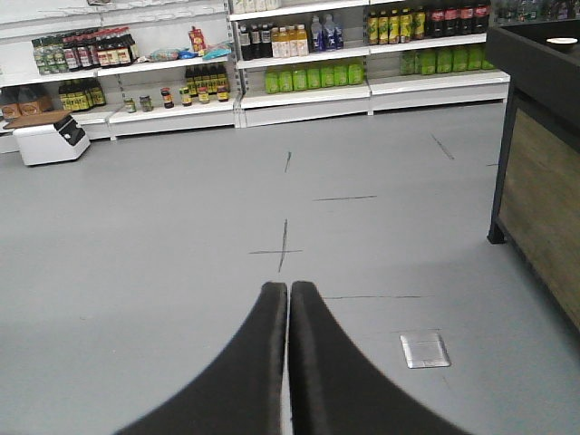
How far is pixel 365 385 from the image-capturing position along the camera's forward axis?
0.263ft

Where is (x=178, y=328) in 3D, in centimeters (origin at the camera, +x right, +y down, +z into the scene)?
(-37.6, 43.3, 156.1)

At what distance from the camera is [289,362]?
0.114 meters

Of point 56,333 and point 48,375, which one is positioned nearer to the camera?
point 48,375

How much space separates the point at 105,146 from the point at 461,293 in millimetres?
2612

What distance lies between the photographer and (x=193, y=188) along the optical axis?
2.423m

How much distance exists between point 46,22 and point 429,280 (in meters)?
3.247

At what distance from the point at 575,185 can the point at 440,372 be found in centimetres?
61.5

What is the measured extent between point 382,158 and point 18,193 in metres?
2.097

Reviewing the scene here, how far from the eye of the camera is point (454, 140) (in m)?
2.580

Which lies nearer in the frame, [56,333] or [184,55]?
[56,333]

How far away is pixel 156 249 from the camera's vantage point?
6.272ft

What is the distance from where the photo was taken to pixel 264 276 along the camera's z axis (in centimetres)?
176.1

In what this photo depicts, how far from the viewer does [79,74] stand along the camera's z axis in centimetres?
316.7

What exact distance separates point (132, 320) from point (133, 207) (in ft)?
2.927

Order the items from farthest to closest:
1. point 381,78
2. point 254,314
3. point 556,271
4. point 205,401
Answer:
point 381,78, point 556,271, point 254,314, point 205,401

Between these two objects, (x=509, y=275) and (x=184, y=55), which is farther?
(x=184, y=55)

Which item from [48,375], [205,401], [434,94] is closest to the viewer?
[205,401]

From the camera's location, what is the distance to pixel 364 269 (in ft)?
5.470

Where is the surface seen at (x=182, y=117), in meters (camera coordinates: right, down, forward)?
(-0.750, -0.618, 3.214)

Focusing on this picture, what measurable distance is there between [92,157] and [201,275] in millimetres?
1748

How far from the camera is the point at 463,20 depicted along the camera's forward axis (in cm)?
298.9

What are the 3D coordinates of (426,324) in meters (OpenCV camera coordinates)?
(0.446, 0.390, 1.449)
